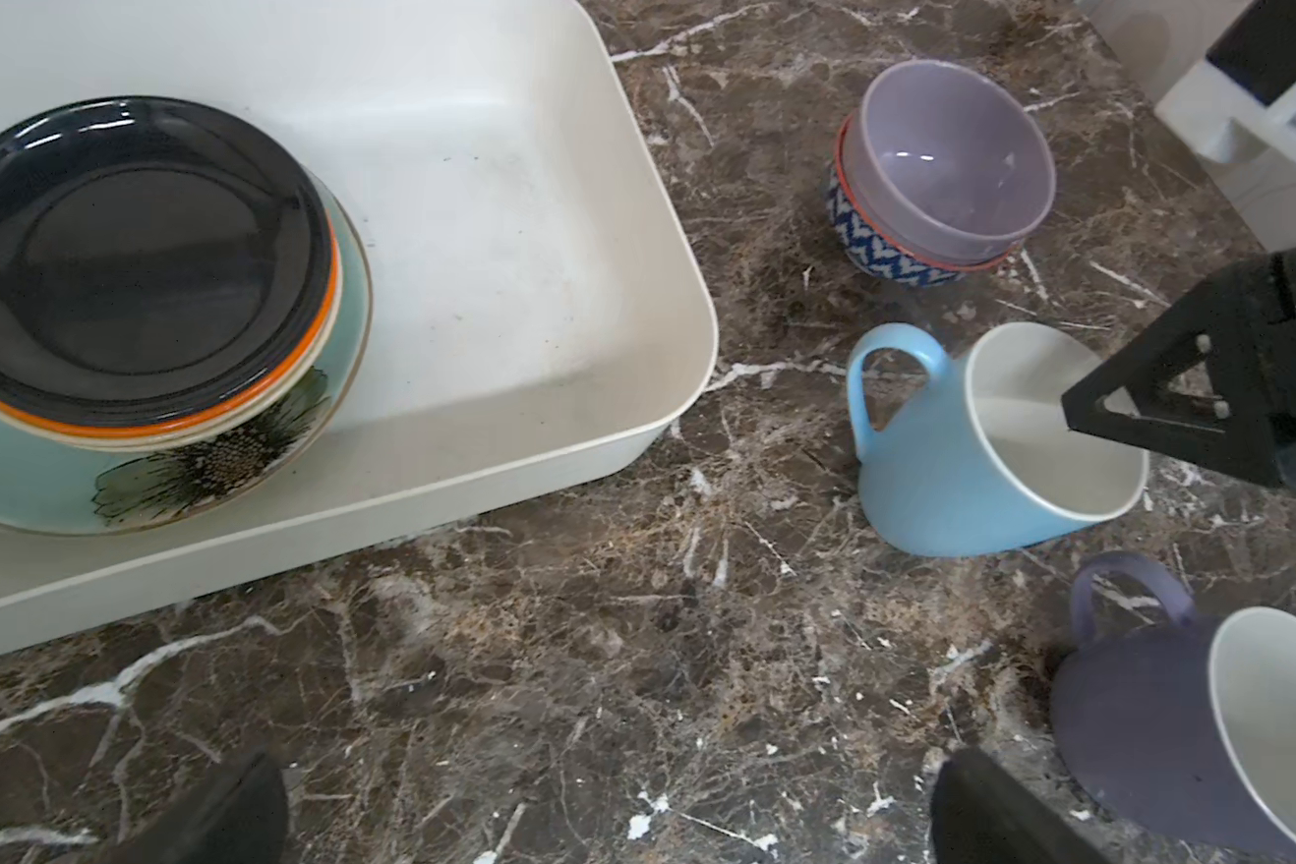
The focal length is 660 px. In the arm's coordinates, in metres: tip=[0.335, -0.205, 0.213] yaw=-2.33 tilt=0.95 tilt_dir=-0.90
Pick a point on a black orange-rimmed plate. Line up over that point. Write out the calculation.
Black orange-rimmed plate: at (121, 254)
Spot straight below the gripper: (506, 781)
Gap right in the picture ~ -0.179 m
Gap up in the picture ~ 0.191 m
Picture right, in the arm's axes = (cos(yaw), sin(yaw)) = (cos(-2.33), sin(-2.33)) = (-0.688, -0.725)
Picture up, in the arm's axes = (-sin(yaw), cos(yaw)) = (0.725, -0.688)
Move = gap right * picture right + gap up * picture up = -0.179 * (-0.688, -0.725) + 0.191 * (0.725, -0.688) = (0.262, -0.002) m
Goal = tip + move = (0.335, -0.205) + (0.262, -0.002) = (0.597, -0.207) m
Length of the move = sqrt(0.262**2 + (-0.002)**2) = 0.262 m
Lined up before moving (within 0.02 m)? 0.262 >= 0.02, so no
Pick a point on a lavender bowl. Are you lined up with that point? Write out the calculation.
Lavender bowl: at (947, 152)
Spot straight below the gripper: (506, 781)
Gap right in the picture ~ 0.244 m
Gap up in the picture ~ 0.314 m
Picture right, in the arm's axes = (cos(yaw), sin(yaw)) = (cos(-2.33), sin(-2.33)) = (-0.688, -0.725)
Picture up, in the arm's axes = (-sin(yaw), cos(yaw)) = (0.725, -0.688)
Move = gap right * picture right + gap up * picture up = 0.244 * (-0.688, -0.725) + 0.314 * (0.725, -0.688) = (0.060, -0.393) m
Goal = tip + move = (0.335, -0.205) + (0.060, -0.393) = (0.395, -0.598) m
Length of the move = sqrt(0.060**2 + (-0.393)**2) = 0.398 m
Lined up (within 0.02 m)? 0.398 >= 0.02, so no
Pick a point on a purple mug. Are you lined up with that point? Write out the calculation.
Purple mug: at (1151, 735)
Spot straight below the gripper: (506, 781)
Gap right in the picture ~ 0.263 m
Gap up in the picture ~ 0.012 m
Picture right, in the arm's axes = (cos(yaw), sin(yaw)) = (cos(-2.33), sin(-2.33)) = (-0.688, -0.725)
Picture up, in the arm's axes = (-sin(yaw), cos(yaw)) = (0.725, -0.688)
Move = gap right * picture right + gap up * picture up = 0.263 * (-0.688, -0.725) + 0.012 * (0.725, -0.688) = (-0.172, -0.199) m
Goal = tip + move = (0.335, -0.205) + (-0.172, -0.199) = (0.163, -0.404) m
Length of the move = sqrt((-0.172)**2 + (-0.199)**2) = 0.263 m
Lined up (within 0.02 m)? 0.263 >= 0.02, so no
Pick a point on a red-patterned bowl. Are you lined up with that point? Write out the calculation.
Red-patterned bowl: at (866, 234)
Spot straight below the gripper: (506, 781)
Gap right in the picture ~ 0.179 m
Gap up in the picture ~ 0.249 m
Picture right, in the arm's axes = (cos(yaw), sin(yaw)) = (cos(-2.33), sin(-2.33)) = (-0.688, -0.725)
Picture up, in the arm's axes = (-sin(yaw), cos(yaw)) = (0.725, -0.688)
Move = gap right * picture right + gap up * picture up = 0.179 * (-0.688, -0.725) + 0.249 * (0.725, -0.688) = (0.057, -0.301) m
Goal = tip + move = (0.335, -0.205) + (0.057, -0.301) = (0.392, -0.506) m
Length of the move = sqrt(0.057**2 + (-0.301)**2) = 0.306 m
Lined up (within 0.02 m)? 0.306 >= 0.02, so no
